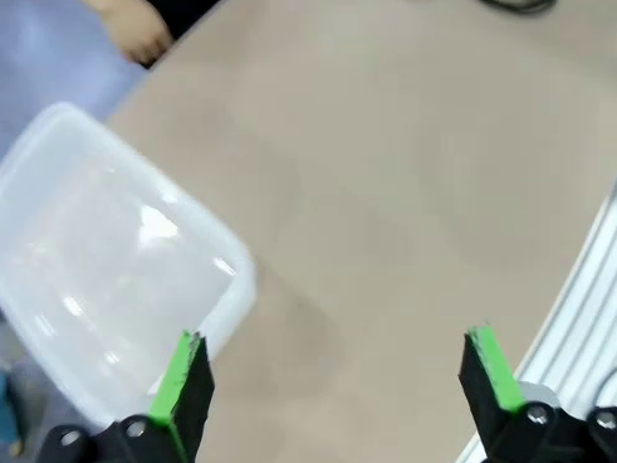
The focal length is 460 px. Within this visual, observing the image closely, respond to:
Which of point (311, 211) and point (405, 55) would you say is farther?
point (405, 55)

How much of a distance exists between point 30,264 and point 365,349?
42.8cm

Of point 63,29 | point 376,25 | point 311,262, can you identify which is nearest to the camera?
point 311,262

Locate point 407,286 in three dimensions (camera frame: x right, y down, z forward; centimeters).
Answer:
(10.2, 5.7, 46.0)

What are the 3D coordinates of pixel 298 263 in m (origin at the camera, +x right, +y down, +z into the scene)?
(-0.011, 0.034, 0.484)

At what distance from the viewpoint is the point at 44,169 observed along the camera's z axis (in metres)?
0.497

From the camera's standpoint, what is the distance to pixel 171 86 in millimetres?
589

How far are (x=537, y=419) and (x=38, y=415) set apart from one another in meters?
1.795

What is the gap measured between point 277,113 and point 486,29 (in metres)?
0.313

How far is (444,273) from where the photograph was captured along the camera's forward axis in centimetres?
45.9

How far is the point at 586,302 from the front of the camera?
556 mm

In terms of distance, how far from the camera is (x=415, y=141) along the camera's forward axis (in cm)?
51.0

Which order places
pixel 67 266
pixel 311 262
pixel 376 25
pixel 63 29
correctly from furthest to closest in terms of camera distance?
pixel 63 29
pixel 376 25
pixel 67 266
pixel 311 262

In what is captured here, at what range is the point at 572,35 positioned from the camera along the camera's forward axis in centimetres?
53.2

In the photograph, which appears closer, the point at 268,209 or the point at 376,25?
the point at 268,209

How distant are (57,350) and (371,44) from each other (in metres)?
0.523

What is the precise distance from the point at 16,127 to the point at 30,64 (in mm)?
392

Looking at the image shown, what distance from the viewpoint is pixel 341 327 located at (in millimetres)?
456

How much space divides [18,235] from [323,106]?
1.407 feet

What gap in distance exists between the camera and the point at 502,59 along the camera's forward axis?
53.2 centimetres

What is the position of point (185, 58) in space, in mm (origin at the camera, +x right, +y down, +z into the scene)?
(-178, -245, 602)

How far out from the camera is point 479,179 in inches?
19.12

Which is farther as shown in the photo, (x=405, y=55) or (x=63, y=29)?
(x=63, y=29)
